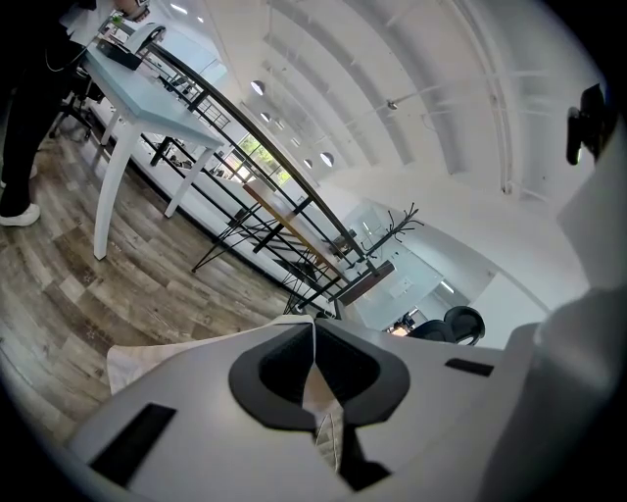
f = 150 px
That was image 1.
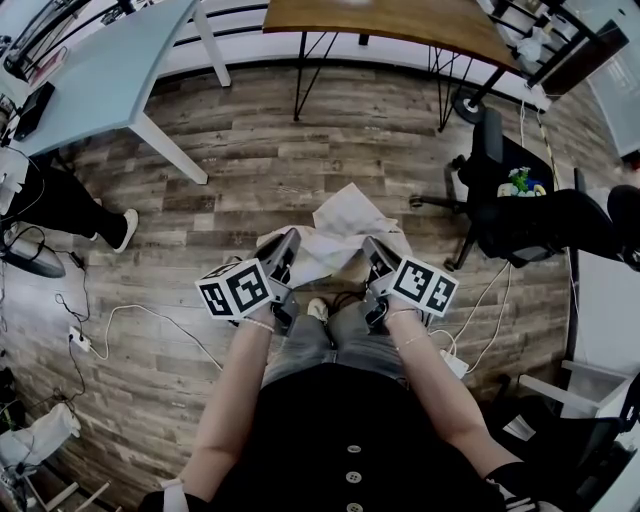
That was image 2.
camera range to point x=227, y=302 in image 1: 94 cm.
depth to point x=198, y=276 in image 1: 86 cm.
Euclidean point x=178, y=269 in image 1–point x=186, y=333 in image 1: 42 cm.
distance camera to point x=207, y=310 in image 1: 76 cm.
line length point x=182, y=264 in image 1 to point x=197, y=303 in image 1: 30 cm.
